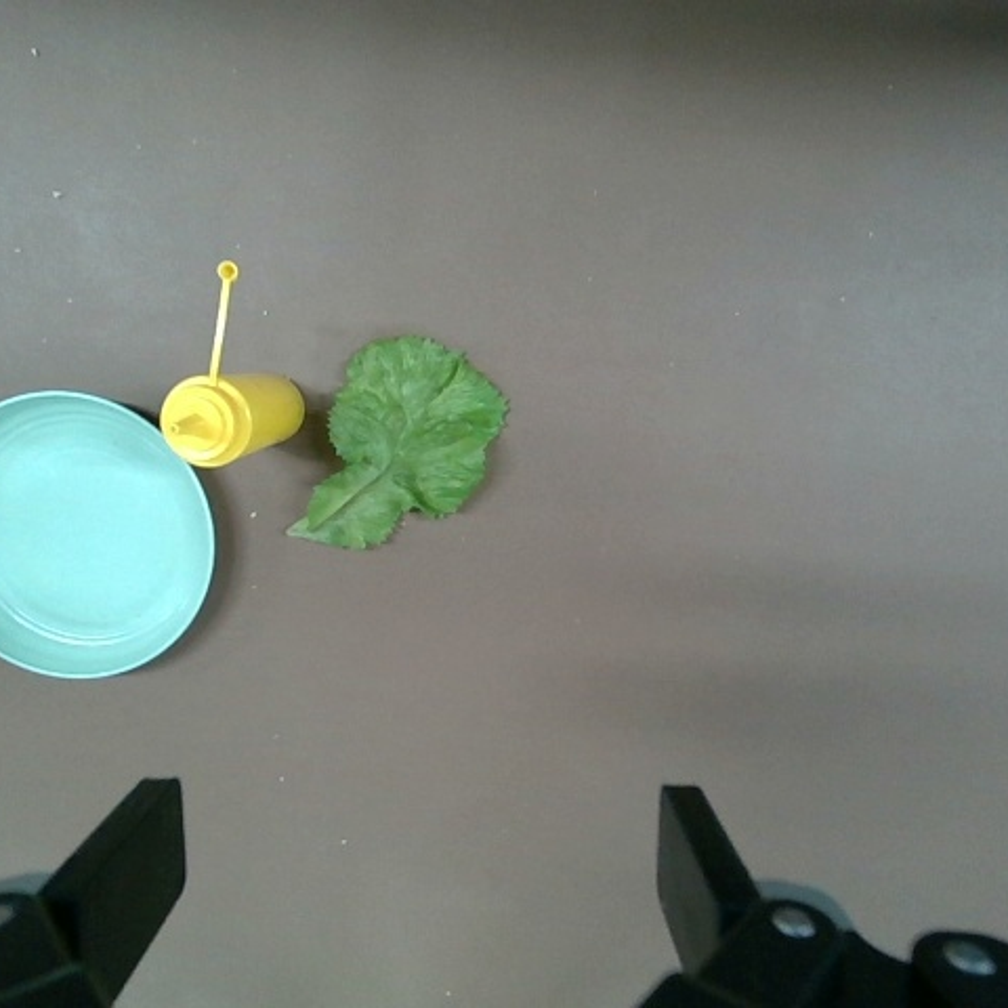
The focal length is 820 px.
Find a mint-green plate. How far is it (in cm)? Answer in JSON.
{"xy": [68, 534], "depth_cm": 56.2}
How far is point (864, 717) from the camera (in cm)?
58.6
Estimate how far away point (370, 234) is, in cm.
54.0
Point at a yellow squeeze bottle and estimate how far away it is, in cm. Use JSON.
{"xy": [217, 418], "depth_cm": 41.0}
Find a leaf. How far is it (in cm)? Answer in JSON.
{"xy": [414, 421], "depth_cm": 54.6}
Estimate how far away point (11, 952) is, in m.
0.098
